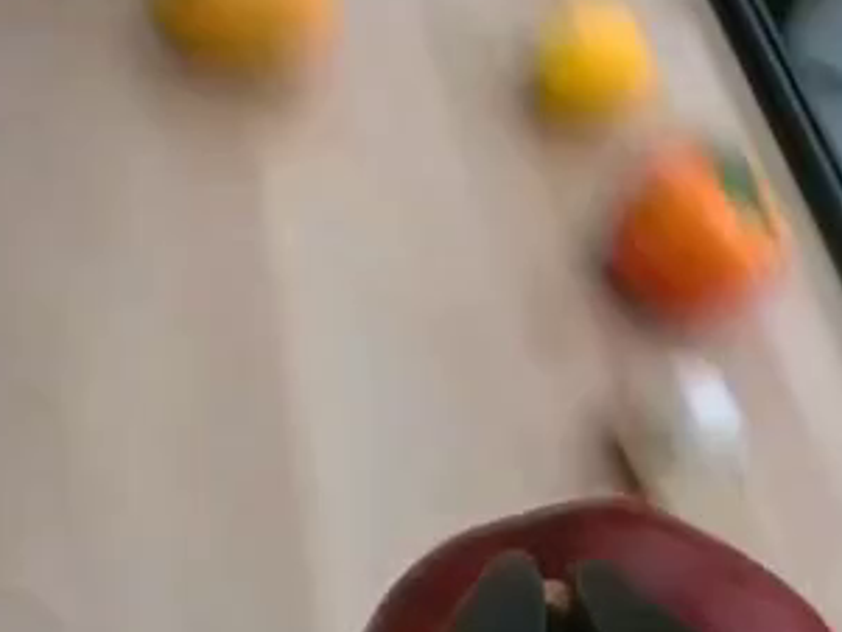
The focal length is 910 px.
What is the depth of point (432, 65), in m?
0.445
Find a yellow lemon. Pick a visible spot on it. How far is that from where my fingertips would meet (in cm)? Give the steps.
Where the fingertips would meet: at (574, 594), depth ≈ 10.9 cm
Yellow lemon: at (594, 71), depth ≈ 43.8 cm
Ahead = object depth - fingertip depth = 43.8 - 10.9 = 32.9 cm
Right of the fingertips ≈ 4.2 cm
Down from the fingertips ≈ -19.8 cm
Straight-line distance = √(ahead² + right² + down²) = √(32.9² + 4.2² + (-19.8)²) = 38.6 cm
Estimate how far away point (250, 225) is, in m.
0.360
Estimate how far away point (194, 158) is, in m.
0.366
